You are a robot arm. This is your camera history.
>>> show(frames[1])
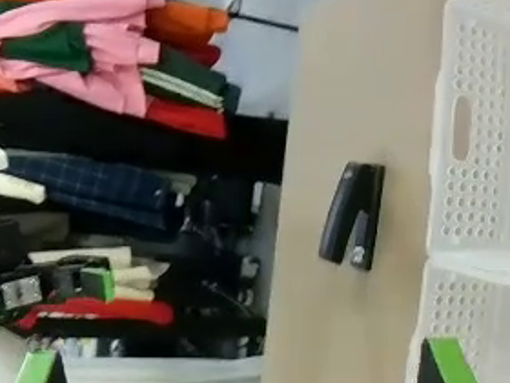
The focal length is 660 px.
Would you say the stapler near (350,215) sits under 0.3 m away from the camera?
No
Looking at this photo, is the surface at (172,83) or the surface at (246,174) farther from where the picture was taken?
The surface at (246,174)
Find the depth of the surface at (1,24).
Approx. 1.7 m
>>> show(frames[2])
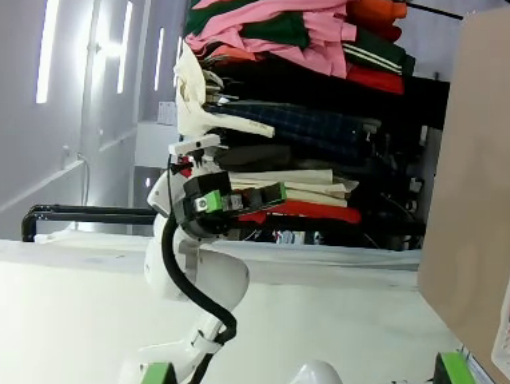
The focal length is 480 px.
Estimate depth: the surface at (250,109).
Approx. 1.9 m
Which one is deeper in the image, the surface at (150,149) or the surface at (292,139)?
The surface at (150,149)
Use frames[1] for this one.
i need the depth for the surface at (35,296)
Approx. 0.5 m
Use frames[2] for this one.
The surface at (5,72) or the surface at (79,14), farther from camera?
The surface at (79,14)
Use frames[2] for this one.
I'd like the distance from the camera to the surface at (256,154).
Approx. 1.9 m
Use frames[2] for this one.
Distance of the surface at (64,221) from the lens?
Approx. 2.3 m
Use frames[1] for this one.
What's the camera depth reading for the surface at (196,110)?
Approx. 1.9 m
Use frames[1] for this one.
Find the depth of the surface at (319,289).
Approx. 0.8 m
